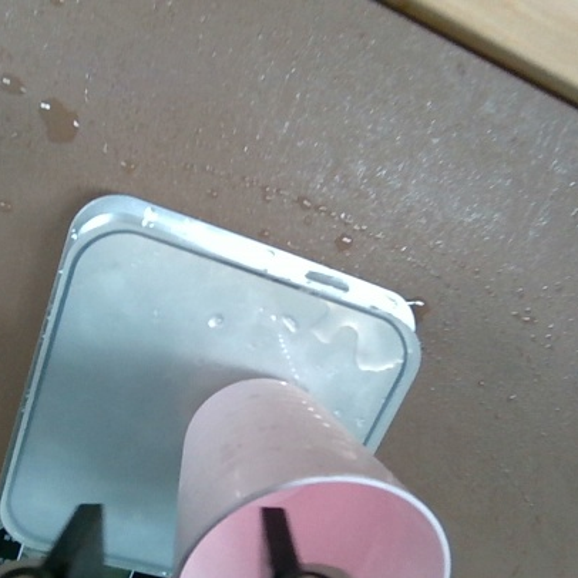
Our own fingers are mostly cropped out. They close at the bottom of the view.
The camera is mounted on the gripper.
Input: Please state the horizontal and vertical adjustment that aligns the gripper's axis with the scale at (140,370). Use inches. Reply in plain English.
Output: In the gripper frame, pointing the fingers straight at the scale at (140,370) calls for a shift of 0.7 in to the left and 2.0 in up.
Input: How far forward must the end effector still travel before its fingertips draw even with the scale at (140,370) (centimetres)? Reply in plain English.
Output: Along where the gripper points, the separation between its tips and the scale at (140,370) is 4.8 cm.
